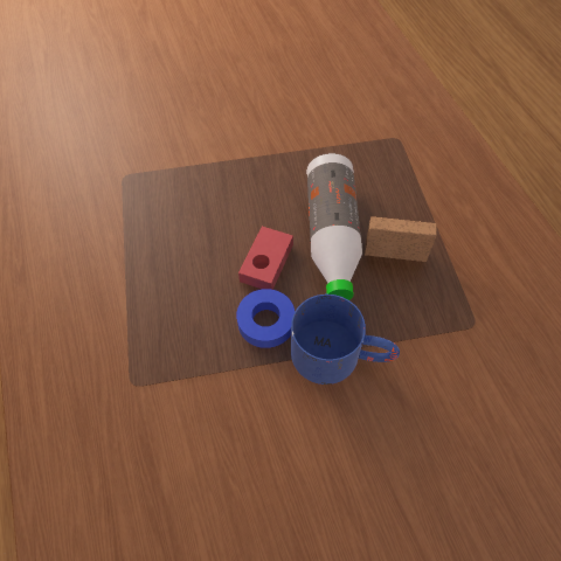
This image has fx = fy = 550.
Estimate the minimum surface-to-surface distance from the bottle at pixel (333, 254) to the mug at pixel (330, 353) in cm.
1.8 cm
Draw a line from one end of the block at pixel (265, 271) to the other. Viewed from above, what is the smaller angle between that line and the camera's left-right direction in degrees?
69 degrees
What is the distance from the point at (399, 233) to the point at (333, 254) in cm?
8.3 cm
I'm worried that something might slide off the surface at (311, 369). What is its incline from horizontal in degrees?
90 degrees
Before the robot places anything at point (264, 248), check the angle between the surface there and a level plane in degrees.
1 degree
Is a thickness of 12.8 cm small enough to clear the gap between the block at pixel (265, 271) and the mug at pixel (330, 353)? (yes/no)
No
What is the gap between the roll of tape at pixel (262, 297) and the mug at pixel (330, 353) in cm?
0.6 cm
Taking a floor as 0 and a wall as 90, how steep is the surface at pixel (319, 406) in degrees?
0 degrees
